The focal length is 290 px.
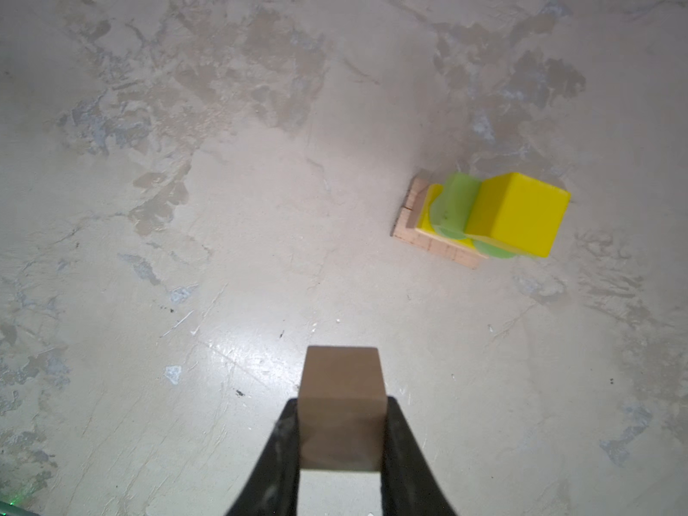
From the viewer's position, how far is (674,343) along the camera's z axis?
0.878 feet

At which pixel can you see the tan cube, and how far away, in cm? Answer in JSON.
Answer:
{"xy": [340, 384], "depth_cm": 8.8}

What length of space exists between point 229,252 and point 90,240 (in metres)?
0.125

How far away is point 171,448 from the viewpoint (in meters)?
0.276

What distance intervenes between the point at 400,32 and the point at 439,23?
0.032 metres

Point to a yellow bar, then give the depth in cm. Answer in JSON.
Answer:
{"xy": [425, 214], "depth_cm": 19.5}

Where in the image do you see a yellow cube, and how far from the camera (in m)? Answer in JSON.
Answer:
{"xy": [517, 214], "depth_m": 0.134}

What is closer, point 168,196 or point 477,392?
point 168,196

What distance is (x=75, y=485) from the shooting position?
0.916ft

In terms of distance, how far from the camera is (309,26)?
0.237 metres

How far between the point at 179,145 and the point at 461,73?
0.805ft

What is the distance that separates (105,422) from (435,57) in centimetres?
42.8

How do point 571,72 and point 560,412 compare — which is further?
point 560,412

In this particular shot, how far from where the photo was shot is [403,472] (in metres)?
0.064

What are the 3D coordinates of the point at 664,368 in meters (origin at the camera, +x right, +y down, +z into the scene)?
(0.292, 0.094, 0.270)

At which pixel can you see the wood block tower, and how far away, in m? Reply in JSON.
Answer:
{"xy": [485, 218], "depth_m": 0.144}

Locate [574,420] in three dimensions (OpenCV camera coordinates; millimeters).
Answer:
(214, 141, 275)

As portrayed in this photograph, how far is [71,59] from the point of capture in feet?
0.782

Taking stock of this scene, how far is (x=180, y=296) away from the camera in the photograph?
260mm

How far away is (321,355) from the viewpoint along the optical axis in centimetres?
10.1
